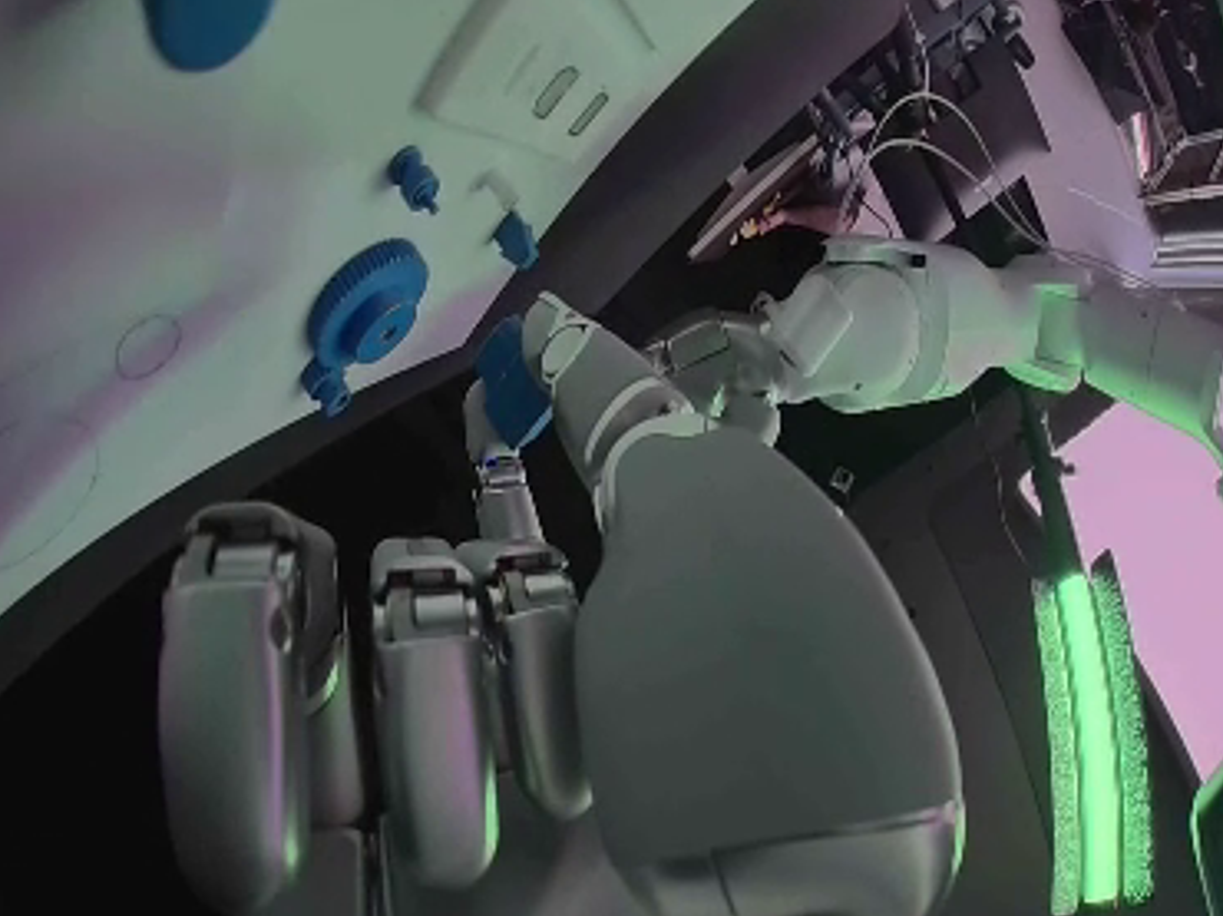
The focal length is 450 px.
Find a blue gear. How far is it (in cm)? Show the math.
Position in the image: (371, 299)
Endpoints: (318, 358), (421, 255)
Apparent span = √((421 − 318)² + (358 − 255)²) = 146 px
Real span ≈ 5.9 cm
Distance = focal length × real span ÷ apparent span = 450 × 5.9 ÷ 146 = 18.2 cm
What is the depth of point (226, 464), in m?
0.19
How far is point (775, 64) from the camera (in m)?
0.30
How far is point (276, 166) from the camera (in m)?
0.09
